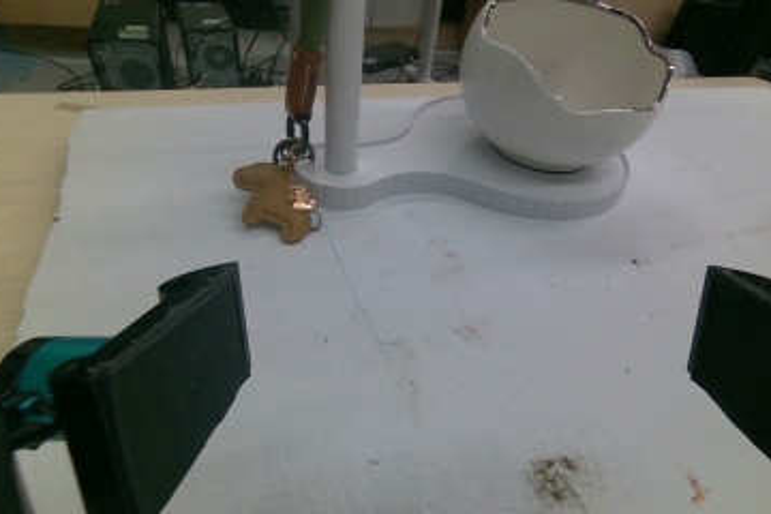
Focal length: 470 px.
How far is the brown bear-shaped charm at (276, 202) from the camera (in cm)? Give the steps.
Physical size ≈ 3.7 cm
Edges: (243, 210), (309, 195)
Apparent size = √((309 - 243)² + (210 - 195)²) = 68 px
Depth = focal length × physical size / apparent size = 470 × 3.7 / 68 = 25.6 cm
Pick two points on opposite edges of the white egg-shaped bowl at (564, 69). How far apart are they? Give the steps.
Physical size ≈ 13.2 cm
Edges: (461, 85), (667, 85)
Apparent size = 667 - 461 = 206 px
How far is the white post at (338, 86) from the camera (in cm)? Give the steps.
Physical size ≈ 1.9 cm
Edges: (326, 86), (360, 88)
Apparent size = √((360 - 326)² + (88 - 86)²) = 34 px
Depth = focal length × physical size / apparent size = 470 × 1.9 / 34 = 26.3 cm
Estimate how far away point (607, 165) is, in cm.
34.2
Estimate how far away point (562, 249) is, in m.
0.279
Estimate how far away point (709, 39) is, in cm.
247.9
